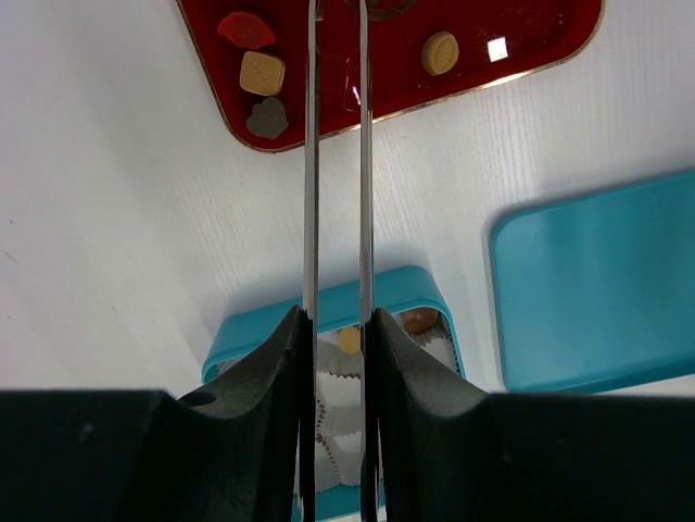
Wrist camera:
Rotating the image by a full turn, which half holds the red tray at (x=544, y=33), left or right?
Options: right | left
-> right
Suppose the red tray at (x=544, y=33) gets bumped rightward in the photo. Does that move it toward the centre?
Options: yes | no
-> no
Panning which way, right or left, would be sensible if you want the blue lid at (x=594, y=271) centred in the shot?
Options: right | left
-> right
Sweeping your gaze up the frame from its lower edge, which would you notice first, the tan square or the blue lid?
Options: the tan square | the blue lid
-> the blue lid
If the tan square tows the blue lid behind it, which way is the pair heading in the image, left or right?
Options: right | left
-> left
